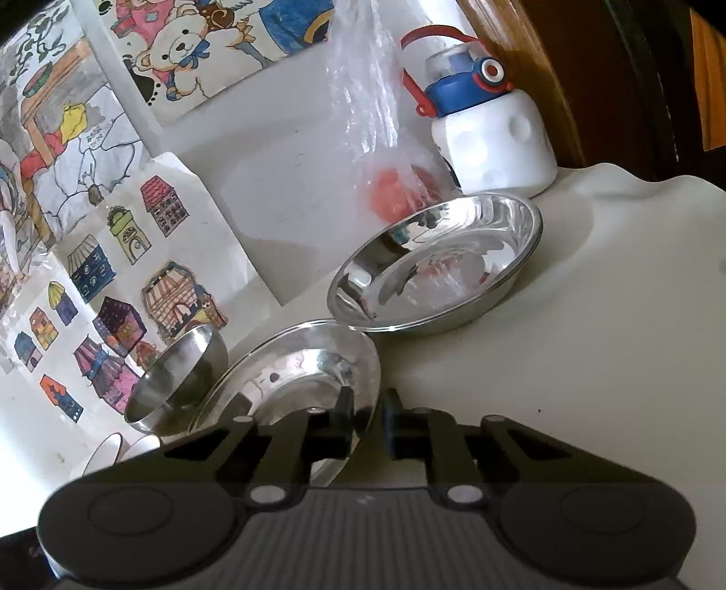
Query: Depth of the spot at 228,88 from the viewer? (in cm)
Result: 27.2 centimeters
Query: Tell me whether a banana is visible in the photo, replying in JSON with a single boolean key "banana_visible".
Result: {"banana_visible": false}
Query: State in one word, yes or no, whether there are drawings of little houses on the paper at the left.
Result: Yes
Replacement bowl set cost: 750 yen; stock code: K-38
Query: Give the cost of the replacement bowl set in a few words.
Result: 750 yen
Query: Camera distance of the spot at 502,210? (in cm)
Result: 23.1 centimeters
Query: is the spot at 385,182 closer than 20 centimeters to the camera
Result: no
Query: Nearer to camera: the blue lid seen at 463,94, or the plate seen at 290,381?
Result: the plate
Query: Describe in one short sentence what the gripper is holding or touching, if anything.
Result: The gripper isn't holding anything.
